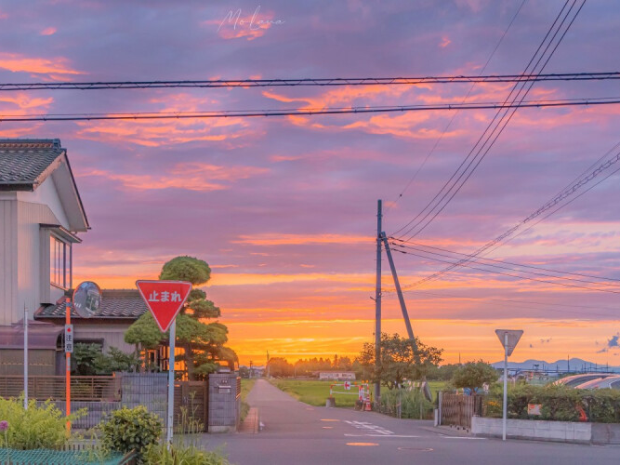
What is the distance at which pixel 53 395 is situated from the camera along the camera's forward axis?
76.6ft

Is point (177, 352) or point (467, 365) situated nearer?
point (177, 352)

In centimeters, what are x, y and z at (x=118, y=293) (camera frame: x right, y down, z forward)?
(-723, 230, 3164)

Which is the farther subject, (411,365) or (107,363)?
(411,365)

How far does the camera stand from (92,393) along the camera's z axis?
919 inches

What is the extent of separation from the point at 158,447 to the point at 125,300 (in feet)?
65.7

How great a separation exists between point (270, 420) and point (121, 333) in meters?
7.54

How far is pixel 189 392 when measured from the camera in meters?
23.9

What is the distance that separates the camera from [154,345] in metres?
25.7

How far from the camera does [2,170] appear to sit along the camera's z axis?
2678 centimetres

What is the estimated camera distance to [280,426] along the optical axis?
2895 centimetres

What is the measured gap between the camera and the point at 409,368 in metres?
42.6

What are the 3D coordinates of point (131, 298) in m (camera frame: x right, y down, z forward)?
(-6.62, 2.43, 31.11)

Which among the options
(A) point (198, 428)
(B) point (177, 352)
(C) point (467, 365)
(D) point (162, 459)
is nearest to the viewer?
(D) point (162, 459)

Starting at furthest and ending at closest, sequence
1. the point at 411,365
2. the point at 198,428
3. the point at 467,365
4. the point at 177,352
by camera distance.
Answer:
the point at 411,365 > the point at 467,365 > the point at 177,352 > the point at 198,428

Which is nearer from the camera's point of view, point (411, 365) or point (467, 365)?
point (467, 365)

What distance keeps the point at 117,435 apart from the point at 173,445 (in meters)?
1.10

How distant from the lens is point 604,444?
24318 mm

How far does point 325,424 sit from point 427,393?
11727 millimetres

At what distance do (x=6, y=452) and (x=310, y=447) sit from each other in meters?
10.4

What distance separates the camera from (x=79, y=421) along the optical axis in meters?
23.3

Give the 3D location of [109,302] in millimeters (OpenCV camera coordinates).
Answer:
(-7207, 2523, 30055)

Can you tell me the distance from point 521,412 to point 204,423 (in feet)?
30.9
